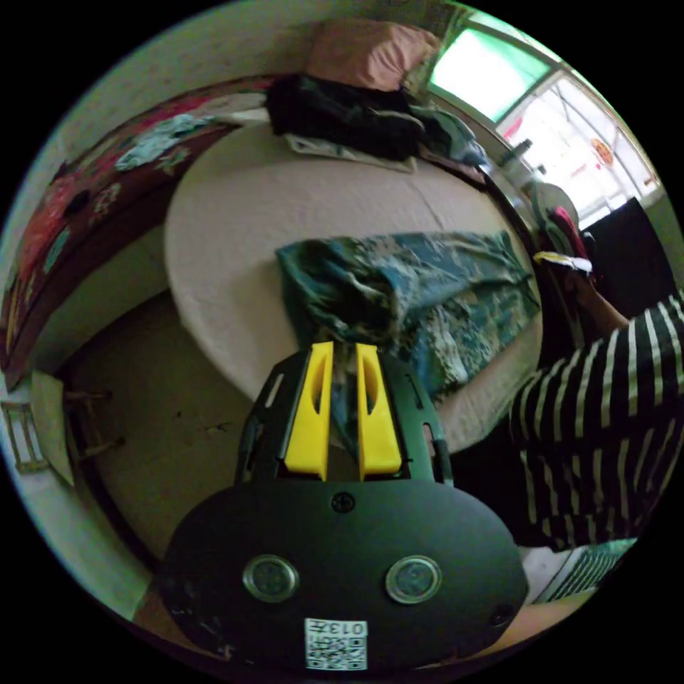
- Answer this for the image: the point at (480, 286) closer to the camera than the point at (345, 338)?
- no
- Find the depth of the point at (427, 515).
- 41 mm
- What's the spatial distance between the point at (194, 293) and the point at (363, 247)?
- 199 mm
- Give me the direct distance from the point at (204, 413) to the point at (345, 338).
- 777 mm
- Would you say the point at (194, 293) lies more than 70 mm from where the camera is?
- yes
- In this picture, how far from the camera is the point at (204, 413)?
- 656 mm
